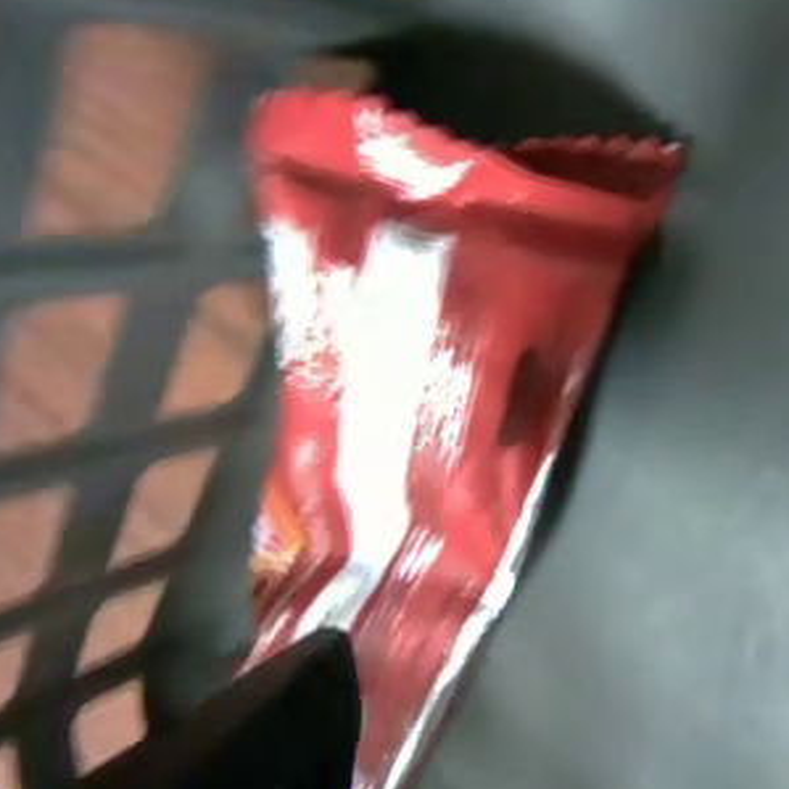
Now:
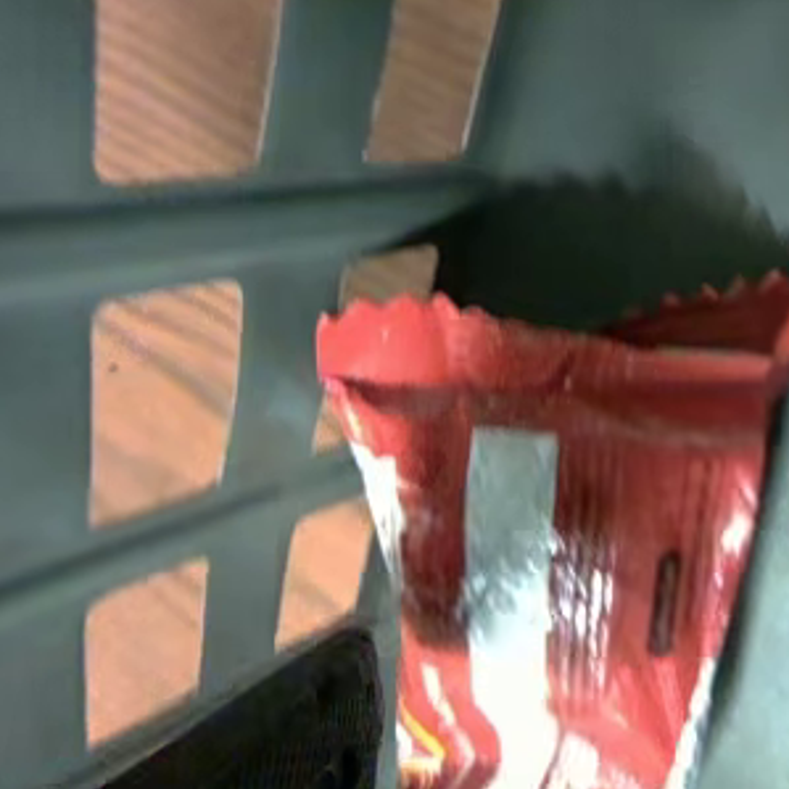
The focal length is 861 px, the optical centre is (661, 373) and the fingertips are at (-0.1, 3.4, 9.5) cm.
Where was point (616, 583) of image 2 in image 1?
[478, 375]
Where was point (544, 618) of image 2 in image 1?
[414, 396]
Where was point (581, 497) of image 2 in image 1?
[462, 294]
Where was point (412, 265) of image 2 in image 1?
[347, 73]
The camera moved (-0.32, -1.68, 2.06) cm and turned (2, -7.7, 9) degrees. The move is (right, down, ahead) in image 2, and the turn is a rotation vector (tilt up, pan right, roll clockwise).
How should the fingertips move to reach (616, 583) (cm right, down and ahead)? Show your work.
Same point in image 1: (478, 375)
Lens distortion: small
With the camera's turn undone = (478, 375) rotated by (-2, 7.7, -9) degrees = (601, 424)
Parallax in y = 424 - 583 = -159 px
Pixels from centre = 424 - 373 = 51 px
Depth = (focal length * move down - pixels from centre * move ahead) / parallax = (861 * (-1.68) - 51 * 2.06) / (-159) = (-1446.48 - 105.06) / (-159) = -1551.54 / (-159) = 9.8 cm
Right of the camera = (x - centre x) * depth / focal length = (616 - 661) * 9.8 / 861 = -0.5 cm
Down from the camera = (y - centre y) * depth / focal length = (583 - 373) * 9.8 / 861 = 2.4 cm
Offset = (right, down, depth) - fingertips = (-0.5, 2.4, 9.8) - (-0.1, 3.4, 9.5) = (-0.4, -1.0, 0.3) cm
Would the fingertips close on that exact spot? maybe
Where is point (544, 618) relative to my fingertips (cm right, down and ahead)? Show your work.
Same point in image 1: (414, 396)
Lens distortion: small
With the camera's turn undone = (414, 396) rotated by (-2, 7.7, -9) degrees = (543, 453)
Parallax in y = 453 - 618 = -165 px
Pixels from centre = 453 - 373 = 80 px
Depth = (focal length * move down - pixels from centre * move ahead) / parallax = (861 * (-1.68) - 80 * 2.06) / (-165) = (-1446.48 - 164.8) / (-165) = -1611.28 / (-165) = 9.8 cm
Right of the camera = (x - centre x) * depth / focal length = (544 - 661) * 9.8 / 861 = -1.3 cm
Down from the camera = (y - centre y) * depth / focal length = (618 - 373) * 9.8 / 861 = 2.8 cm
Offset = (right, down, depth) - fingertips = (-1.3, 2.8, 9.8) - (-0.1, 3.4, 9.5) = (-1.2, -0.6, 0.3) cm
Would the fingertips close on that exact spot? maybe
